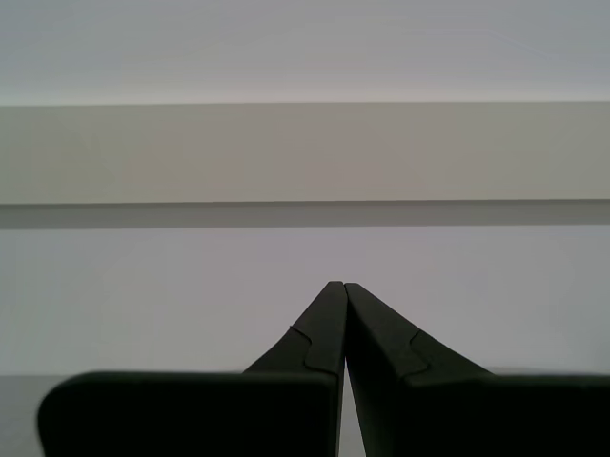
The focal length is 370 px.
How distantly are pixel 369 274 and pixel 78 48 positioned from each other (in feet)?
1.367

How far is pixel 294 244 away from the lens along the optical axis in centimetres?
46.6

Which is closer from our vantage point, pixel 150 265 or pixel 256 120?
pixel 256 120

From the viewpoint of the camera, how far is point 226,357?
0.508 m

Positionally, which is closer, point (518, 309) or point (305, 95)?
point (305, 95)

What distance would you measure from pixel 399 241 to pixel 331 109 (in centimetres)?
18.7

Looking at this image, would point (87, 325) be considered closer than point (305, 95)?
No

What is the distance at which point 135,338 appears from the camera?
49.8 centimetres

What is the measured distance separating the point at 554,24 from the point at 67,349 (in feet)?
2.320

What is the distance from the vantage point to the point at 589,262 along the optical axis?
46.5 centimetres

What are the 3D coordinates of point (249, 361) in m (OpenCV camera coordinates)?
(-0.086, 0.181, 0.509)

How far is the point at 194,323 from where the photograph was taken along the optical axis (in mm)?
493

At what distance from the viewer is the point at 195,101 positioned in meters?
0.400

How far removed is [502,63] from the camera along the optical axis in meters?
0.387

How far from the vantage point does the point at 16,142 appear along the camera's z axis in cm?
39.4

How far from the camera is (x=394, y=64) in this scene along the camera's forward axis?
1.276ft

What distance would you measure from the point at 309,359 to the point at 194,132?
0.371 m

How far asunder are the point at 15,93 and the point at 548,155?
58.5 cm

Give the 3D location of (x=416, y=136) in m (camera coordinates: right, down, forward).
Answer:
(0.111, -0.099, 0.390)

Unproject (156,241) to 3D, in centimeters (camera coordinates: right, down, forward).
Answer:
(-19.6, 1.4, 46.6)

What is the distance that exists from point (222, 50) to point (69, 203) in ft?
0.820
